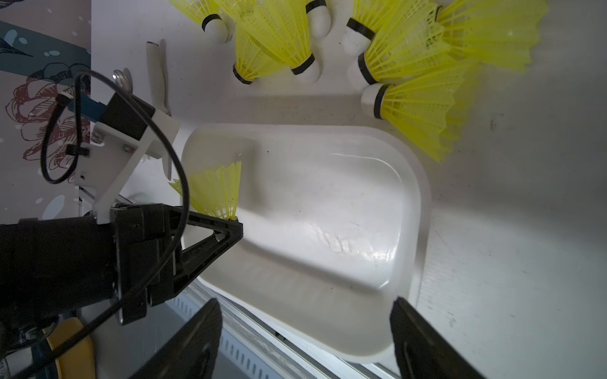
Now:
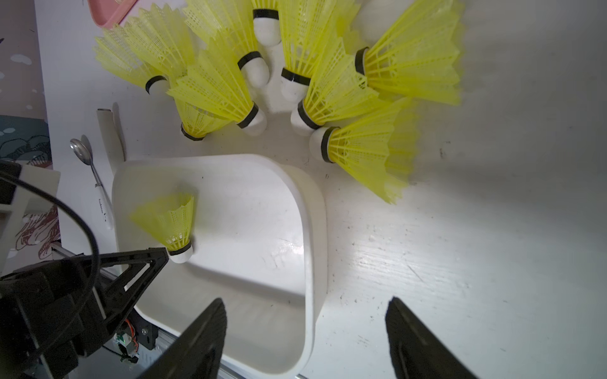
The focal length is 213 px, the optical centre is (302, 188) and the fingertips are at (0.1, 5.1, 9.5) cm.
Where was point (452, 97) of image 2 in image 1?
[522, 62]
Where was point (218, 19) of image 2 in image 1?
out of view
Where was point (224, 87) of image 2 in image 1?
[292, 26]
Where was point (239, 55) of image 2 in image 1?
[307, 0]
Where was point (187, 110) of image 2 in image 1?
[248, 46]
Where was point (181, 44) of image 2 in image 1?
out of view
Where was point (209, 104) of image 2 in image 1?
[274, 41]
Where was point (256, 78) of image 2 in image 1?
[318, 27]
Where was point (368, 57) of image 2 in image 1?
[443, 14]
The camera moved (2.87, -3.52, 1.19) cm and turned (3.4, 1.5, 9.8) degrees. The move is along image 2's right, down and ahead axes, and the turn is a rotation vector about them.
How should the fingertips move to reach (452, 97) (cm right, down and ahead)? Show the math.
Same point in image 1: (522, 62)
Lens distortion: small
With the camera's turn undone = (522, 62) rotated by (-3.4, -1.5, -9.8) degrees = (481, 49)
Shift in y = 49 − 97 = -48 px
Pixels from centre = 49 − 188 = -139 px
Depth = (focal length × move down − pixels from centre × move ahead) / shift = (213 × (-3.52) − (-139) × 1.19) / (-48) = (-749.76 − (-165.41)) / (-48) = -584.35 / (-48) = 12.2 cm
Right of the camera ≈ 8.6 cm
Down from the camera ≈ -4.9 cm
Offset = (right, down, depth) − fingertips = (8.6, -4.9, 12.2) − (0.1, 5.1, 9.5) = (8.5, -10.0, 2.7) cm
Between the fingers? no
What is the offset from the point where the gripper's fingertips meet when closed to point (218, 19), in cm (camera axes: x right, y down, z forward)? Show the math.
Same point in image 1: out of view, so can't triangulate
Estimated depth ≈ 18.2 cm
Right of the camera ≈ -7.1 cm
Down from the camera ≈ -13.5 cm
Offset = (right, down, depth) − fingertips = (-7.1, -13.5, 18.2) − (0.1, 5.1, 9.5) = (-7.2, -18.6, 8.7) cm
Between the fingers? no
